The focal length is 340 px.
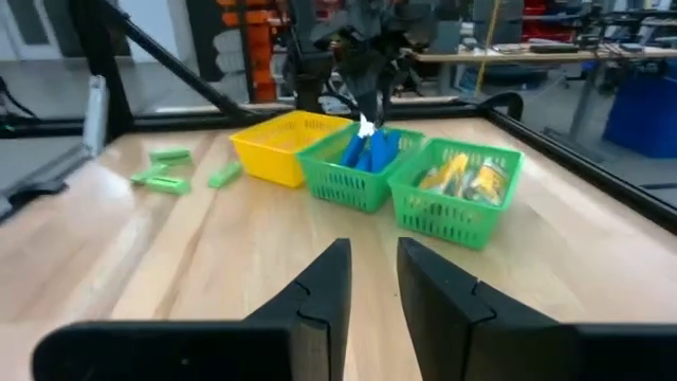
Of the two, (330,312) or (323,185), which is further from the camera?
(323,185)

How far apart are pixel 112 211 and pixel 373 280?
0.329m

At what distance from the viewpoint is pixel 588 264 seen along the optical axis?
12.35 inches

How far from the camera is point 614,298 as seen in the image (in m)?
0.276

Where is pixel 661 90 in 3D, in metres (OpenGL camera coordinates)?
(2.297, 0.737, -2.438)

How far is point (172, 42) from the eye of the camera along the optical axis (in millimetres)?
3862

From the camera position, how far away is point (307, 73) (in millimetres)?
630

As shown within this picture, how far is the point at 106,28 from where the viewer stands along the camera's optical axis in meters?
0.591

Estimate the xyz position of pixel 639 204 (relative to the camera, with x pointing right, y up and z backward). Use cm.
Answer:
(34.3, -1.3, -39.0)

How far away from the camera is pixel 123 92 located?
2.091 ft

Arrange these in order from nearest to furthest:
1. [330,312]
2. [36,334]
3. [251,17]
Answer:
[330,312] → [36,334] → [251,17]

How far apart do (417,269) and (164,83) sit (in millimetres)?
4502

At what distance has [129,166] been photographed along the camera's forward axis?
1.729ft

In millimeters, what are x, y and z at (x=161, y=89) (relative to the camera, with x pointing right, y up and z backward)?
(-2011, 1165, -3818)

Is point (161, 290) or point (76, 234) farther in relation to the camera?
point (76, 234)

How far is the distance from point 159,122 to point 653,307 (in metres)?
0.763

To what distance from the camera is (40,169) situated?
505 mm

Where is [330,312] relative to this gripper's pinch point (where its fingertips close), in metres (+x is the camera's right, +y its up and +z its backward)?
(-0.012, -0.003, 0.047)

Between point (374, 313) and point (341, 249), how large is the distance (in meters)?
0.191

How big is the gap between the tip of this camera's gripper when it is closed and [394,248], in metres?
0.237

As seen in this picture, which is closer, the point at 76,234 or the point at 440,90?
the point at 76,234

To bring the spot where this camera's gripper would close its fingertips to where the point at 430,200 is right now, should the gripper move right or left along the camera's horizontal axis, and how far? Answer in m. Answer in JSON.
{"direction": "right", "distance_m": 0.074}

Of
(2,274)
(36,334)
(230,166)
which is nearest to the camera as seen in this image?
(36,334)

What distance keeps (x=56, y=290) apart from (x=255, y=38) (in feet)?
8.504

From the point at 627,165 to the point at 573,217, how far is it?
2.772 metres

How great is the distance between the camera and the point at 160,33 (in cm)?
381.4

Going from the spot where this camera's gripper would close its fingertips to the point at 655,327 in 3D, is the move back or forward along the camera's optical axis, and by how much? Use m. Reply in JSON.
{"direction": "back", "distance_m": 0.074}
